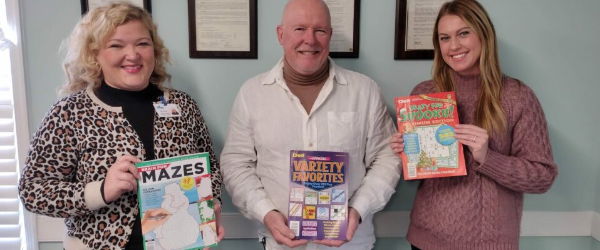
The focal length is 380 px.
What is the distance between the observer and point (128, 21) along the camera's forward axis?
1.46 m

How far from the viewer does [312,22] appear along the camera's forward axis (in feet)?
5.50

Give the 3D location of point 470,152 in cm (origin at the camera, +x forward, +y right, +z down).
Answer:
(163, 73, 12)

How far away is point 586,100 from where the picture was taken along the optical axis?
2200 mm

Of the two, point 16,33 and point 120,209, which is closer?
point 120,209

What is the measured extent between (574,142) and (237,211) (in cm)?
201

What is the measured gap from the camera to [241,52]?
2.09 metres

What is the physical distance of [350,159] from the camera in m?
1.75

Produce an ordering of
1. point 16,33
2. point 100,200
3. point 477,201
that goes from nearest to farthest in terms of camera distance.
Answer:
point 100,200, point 477,201, point 16,33

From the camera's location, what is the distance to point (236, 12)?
6.77 feet

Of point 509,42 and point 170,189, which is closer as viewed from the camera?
point 170,189

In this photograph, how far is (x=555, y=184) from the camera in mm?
2252

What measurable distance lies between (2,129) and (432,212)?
7.51 feet

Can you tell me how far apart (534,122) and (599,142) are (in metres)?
1.04

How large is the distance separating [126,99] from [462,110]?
1.41 m

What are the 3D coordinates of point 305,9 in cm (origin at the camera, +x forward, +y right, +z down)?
(167, 2, -51)

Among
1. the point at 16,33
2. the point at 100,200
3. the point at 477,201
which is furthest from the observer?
the point at 16,33

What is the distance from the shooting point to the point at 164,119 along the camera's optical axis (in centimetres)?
151

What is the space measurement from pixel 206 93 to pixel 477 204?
1484 millimetres

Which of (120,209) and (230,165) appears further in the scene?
(230,165)

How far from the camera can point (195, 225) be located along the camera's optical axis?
4.64 ft

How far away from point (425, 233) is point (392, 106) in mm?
762

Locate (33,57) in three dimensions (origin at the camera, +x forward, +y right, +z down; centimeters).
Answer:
(206, -146, -37)
